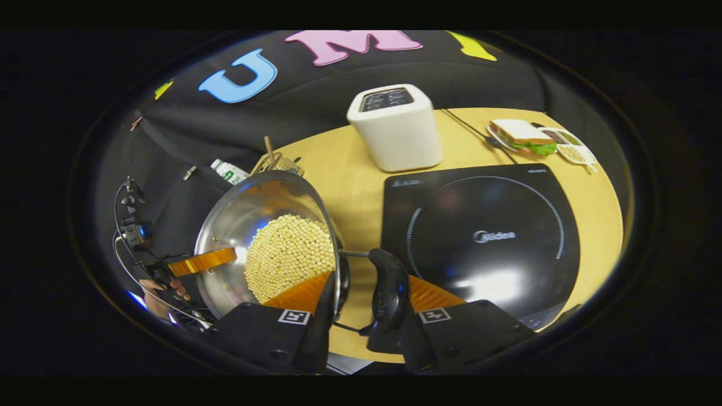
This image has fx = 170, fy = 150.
Relative to the camera, the black induction cooktop at <485, 237> sits at a depth of 15.5 centimeters.
The photo places point <419, 205> at a depth of 21.4 centimeters.
Going straight from the black induction cooktop at <485, 237> to point <458, 275> covers 6.0 centimeters.
The depth of point <453, 287> is 14.6 centimeters.
Between point <342, 160> and point <394, 111>, the one more in the foreground is point <394, 111>.
Point <458, 275> has a depth from the camera of 15.0 centimeters.
Point <382, 281> appears at a camera distance of 10.2 centimeters.
